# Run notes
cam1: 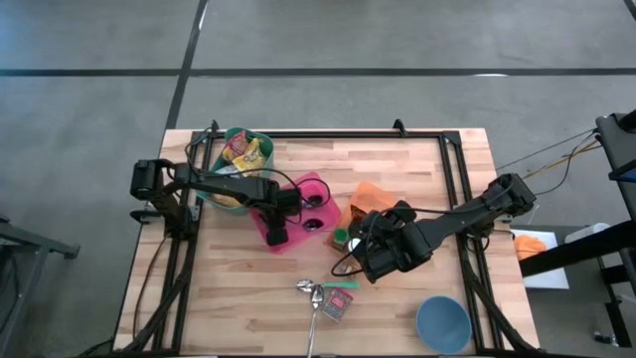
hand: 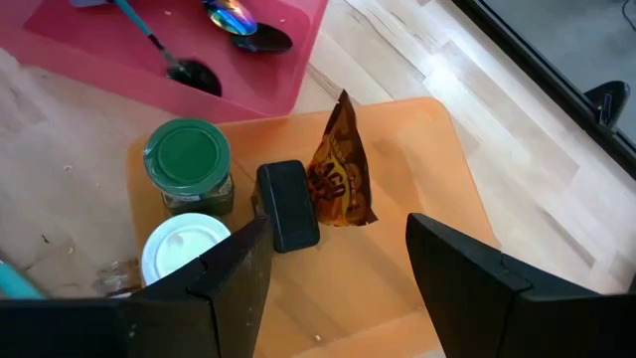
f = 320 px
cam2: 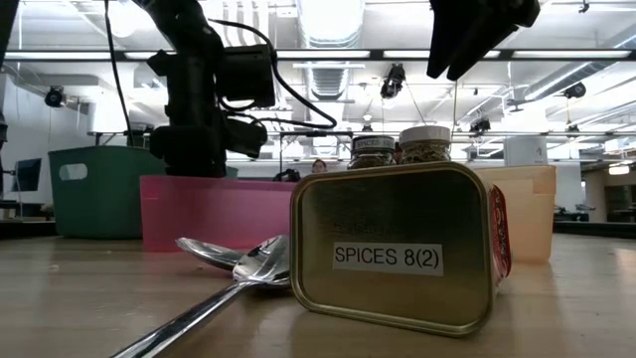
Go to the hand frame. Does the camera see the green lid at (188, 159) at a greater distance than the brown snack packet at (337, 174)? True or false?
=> False.
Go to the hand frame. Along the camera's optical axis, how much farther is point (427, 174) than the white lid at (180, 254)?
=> Approximately 6.6 inches.
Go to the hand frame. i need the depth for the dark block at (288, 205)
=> Approximately 8.1 inches.
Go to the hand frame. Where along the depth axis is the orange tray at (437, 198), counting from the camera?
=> Approximately 12.6 inches.
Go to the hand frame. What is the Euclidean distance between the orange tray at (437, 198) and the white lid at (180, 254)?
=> Approximately 9.7 inches.
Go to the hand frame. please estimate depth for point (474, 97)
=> Approximately 15.3 inches.
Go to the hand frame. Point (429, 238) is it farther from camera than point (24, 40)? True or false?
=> False.
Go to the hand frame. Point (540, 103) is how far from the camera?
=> Approximately 16.3 inches.
